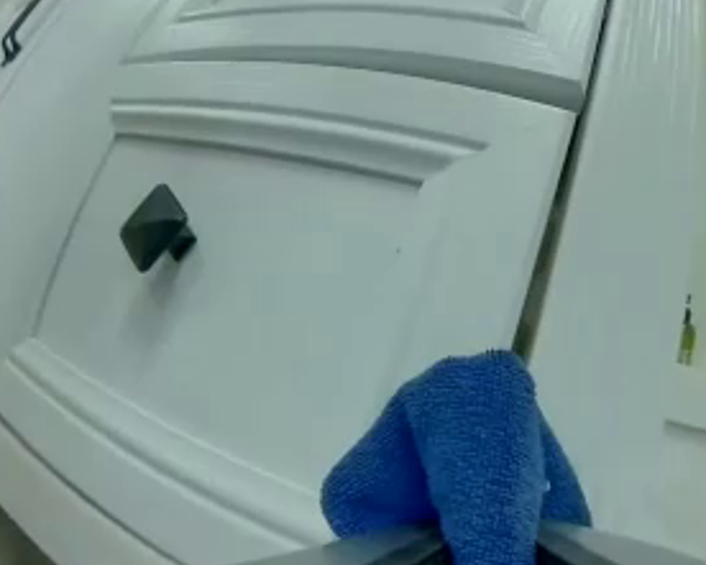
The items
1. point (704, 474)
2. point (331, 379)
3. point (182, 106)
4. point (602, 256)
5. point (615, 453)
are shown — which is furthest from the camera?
point (704, 474)

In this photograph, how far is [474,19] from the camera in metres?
0.167

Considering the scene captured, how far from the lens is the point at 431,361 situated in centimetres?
12.5

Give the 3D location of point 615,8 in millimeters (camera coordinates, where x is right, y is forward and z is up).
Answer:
(115, 143, 143)

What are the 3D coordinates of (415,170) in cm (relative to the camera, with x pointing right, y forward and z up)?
(2.3, 15.0, 4.4)

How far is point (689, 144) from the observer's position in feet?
0.366

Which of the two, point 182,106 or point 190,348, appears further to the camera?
point 182,106

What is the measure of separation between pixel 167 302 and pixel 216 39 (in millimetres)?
154

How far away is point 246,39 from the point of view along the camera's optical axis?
0.211 m

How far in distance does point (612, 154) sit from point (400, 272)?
93mm

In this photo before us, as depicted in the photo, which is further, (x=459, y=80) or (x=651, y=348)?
(x=459, y=80)

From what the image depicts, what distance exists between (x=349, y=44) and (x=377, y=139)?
0.064 metres

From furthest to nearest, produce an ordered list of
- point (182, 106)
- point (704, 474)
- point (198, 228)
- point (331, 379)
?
1. point (704, 474)
2. point (182, 106)
3. point (198, 228)
4. point (331, 379)

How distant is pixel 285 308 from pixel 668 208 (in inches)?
5.88

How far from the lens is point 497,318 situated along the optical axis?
0.121 meters

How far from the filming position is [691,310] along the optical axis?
599 mm

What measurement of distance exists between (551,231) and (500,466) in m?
0.085

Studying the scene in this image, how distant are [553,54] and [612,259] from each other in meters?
0.102

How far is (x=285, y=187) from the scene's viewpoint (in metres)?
0.172

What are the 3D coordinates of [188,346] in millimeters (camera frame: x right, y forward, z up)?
(-70, 167, -25)

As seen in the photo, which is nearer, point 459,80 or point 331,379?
point 331,379

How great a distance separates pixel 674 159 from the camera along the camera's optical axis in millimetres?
112

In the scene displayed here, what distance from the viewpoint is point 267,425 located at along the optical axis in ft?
0.471
